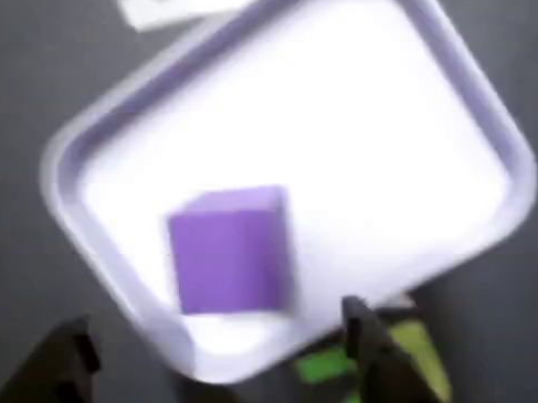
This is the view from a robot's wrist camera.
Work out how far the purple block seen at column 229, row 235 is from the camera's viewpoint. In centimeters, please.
8.5 cm
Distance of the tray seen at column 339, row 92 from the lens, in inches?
4.4 in
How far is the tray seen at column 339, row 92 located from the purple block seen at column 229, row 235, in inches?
2.1 in
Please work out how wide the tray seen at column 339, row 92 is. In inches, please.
4.7 in
